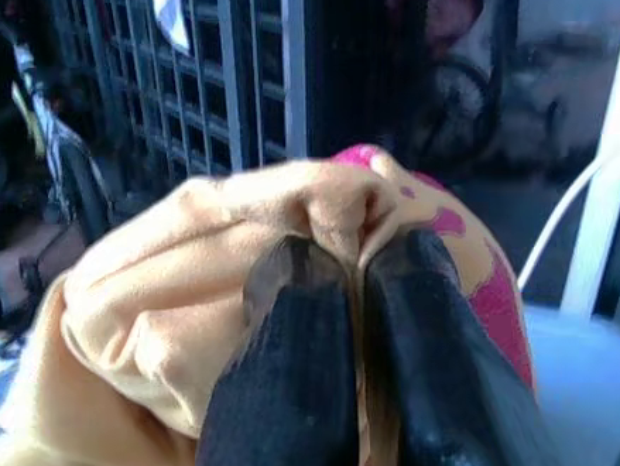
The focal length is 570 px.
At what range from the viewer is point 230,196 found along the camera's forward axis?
10.2cm

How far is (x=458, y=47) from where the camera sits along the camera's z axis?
0.922 metres

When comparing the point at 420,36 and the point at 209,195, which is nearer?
the point at 209,195

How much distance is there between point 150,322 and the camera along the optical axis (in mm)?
100

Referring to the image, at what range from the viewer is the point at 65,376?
0.113m

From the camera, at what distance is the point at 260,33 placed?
1.095 meters

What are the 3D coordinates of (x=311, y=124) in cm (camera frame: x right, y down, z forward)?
(0.2, -20.4, 107.3)

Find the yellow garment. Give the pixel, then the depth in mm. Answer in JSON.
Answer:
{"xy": [209, 266], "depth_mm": 100}

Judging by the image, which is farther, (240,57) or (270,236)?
(240,57)

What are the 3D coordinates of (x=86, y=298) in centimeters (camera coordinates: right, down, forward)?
(-4.2, 1.2, 10.8)

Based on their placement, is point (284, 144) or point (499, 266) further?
point (284, 144)

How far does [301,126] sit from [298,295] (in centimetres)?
102.4

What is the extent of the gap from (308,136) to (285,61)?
144mm

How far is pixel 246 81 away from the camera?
1167 mm

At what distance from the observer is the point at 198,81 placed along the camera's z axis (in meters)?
1.312

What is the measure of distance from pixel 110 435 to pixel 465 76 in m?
0.919

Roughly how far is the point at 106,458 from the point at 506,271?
0.090 meters

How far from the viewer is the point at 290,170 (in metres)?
0.097
